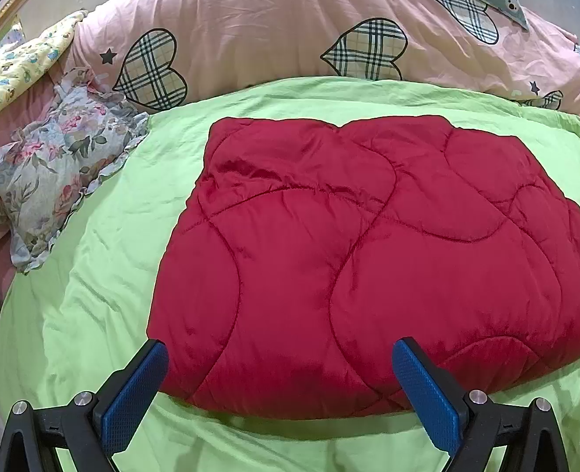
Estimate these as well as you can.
If I'm looking through this camera, how far away is the surface at (232, 343)?
Around 17.5 centimeters.
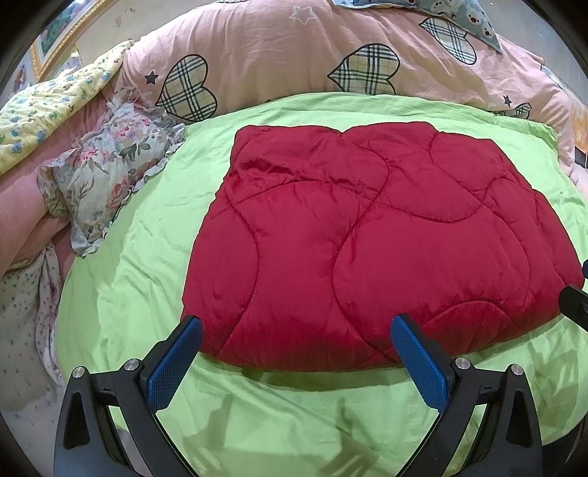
If I'm looking through this camera, how far away is the surface at (390, 204)?
Around 21.5 centimeters.
